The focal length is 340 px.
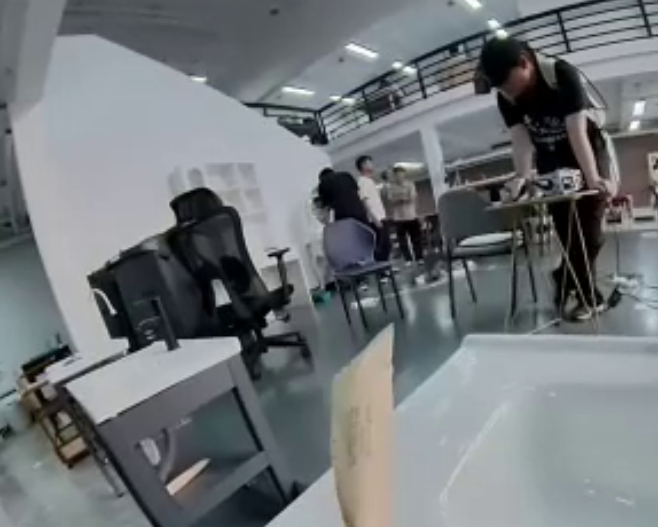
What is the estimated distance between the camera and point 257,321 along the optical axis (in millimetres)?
2096

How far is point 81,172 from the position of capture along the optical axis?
2905mm

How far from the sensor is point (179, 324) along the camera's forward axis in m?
2.33

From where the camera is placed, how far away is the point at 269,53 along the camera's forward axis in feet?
24.65

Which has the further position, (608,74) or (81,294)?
(608,74)

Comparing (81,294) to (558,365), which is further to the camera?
(81,294)

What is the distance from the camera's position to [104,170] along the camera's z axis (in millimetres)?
3098

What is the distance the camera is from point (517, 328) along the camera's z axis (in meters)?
1.64

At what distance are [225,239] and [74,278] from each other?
1298mm

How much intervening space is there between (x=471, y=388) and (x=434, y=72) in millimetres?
7027

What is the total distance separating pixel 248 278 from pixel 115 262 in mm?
1079

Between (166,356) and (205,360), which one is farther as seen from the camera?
(166,356)

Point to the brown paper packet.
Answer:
(367, 450)

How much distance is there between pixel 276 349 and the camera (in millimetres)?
2601

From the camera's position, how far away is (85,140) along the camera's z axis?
3.01 meters

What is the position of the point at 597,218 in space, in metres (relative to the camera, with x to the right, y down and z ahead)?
(1.142, -0.260, 1.292)

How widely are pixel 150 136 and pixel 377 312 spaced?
2937 mm

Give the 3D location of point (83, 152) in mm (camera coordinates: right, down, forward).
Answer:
(-2203, -1103, 2964)
